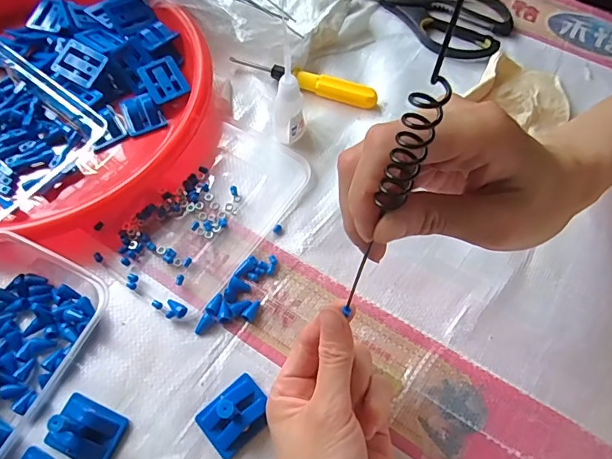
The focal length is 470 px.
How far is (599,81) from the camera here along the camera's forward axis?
0.447m

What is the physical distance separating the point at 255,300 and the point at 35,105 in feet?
0.902

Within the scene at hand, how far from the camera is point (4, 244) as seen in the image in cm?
32.9

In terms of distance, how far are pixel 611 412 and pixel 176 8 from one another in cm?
47.8

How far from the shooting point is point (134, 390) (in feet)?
1.039

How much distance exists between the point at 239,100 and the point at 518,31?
292 mm

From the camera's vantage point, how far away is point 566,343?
33.1 cm

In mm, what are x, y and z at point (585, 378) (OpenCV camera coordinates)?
(185, 99, 321)

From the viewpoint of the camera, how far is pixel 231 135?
1.349 ft

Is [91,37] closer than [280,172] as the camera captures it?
No

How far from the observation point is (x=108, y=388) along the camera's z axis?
318mm

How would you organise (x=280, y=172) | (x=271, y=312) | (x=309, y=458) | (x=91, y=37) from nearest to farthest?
(x=309, y=458), (x=271, y=312), (x=280, y=172), (x=91, y=37)

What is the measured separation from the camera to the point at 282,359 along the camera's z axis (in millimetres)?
328

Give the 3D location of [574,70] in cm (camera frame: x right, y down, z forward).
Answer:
(25.7, -15.3, 45.5)

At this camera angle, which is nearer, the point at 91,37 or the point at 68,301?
the point at 68,301

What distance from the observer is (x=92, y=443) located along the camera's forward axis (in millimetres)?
294

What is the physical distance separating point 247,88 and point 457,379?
1.022ft

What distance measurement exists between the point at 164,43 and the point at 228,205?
0.182 m

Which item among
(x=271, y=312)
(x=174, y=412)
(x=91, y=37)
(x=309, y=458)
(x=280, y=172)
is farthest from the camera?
(x=91, y=37)

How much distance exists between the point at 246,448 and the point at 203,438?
0.029 m

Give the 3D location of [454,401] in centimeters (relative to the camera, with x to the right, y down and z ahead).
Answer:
(9.7, 11.2, 31.3)

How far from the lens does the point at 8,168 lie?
39.2cm

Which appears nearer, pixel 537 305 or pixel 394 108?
pixel 537 305
